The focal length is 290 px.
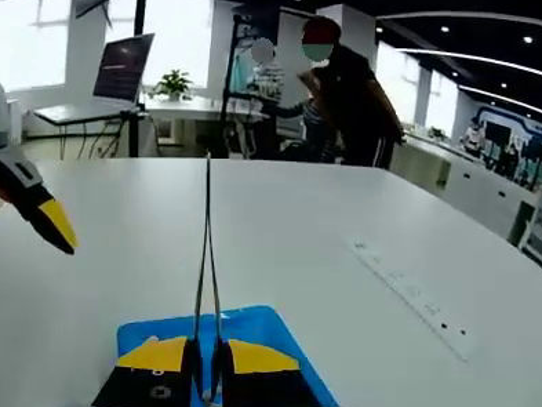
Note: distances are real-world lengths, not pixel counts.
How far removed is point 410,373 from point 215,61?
461.0cm

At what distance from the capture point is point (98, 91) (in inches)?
33.94

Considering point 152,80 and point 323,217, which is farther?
point 152,80

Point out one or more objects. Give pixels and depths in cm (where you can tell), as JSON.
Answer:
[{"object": "tweezers", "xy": [208, 246]}, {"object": "container", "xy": [168, 324], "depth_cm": 18.4}]

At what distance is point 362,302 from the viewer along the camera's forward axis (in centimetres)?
32.9

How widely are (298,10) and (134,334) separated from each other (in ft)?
17.504

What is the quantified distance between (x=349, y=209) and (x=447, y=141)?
5488 mm

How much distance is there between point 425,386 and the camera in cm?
21.4

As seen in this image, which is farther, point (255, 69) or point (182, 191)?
point (255, 69)

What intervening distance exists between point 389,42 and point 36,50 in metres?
5.990

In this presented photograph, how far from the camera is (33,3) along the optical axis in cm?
247.5

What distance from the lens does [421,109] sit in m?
5.402

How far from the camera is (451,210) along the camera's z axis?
794 millimetres

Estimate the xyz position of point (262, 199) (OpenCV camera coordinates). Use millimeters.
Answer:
(-16, -8, 582)

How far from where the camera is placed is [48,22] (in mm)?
2747

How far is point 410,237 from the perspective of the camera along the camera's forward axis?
21.18 inches

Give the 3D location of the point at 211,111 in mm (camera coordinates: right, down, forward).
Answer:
(-440, -720, 2146)

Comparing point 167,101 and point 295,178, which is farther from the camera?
point 167,101
